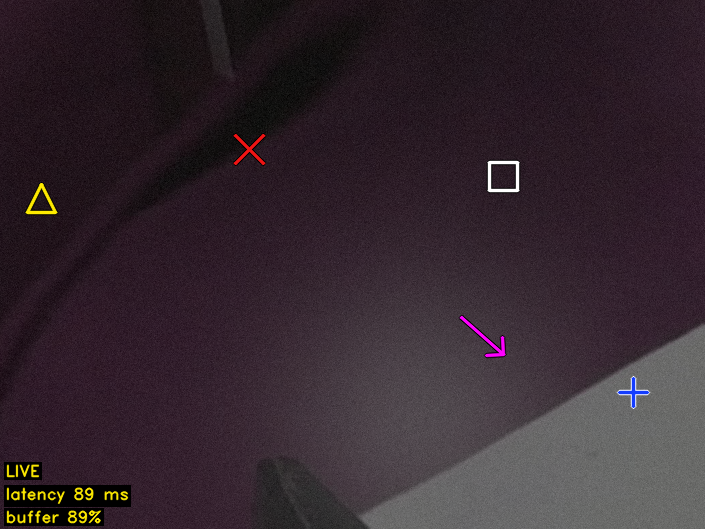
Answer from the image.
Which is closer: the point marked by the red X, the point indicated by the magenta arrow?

the point marked by the red X

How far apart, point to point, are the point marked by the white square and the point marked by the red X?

8.0 cm

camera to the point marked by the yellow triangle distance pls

23.2 cm

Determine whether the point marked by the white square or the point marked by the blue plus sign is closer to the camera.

the point marked by the white square

